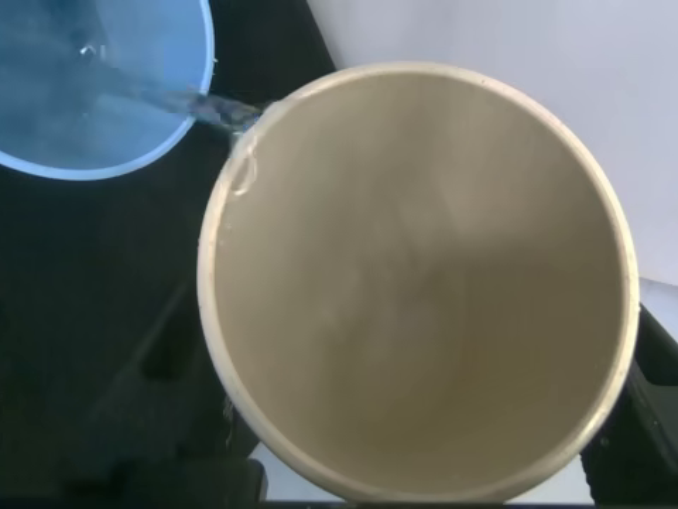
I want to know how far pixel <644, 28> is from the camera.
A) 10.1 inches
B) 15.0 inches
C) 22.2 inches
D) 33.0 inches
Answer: A)
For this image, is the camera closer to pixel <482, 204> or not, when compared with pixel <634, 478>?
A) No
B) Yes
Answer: A)
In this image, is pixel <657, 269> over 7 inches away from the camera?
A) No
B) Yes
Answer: B)
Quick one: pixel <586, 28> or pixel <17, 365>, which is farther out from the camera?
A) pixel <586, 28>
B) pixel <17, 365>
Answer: A)
